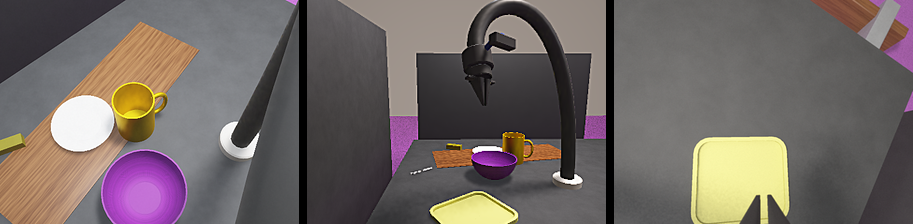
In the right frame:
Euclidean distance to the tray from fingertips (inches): 11.3
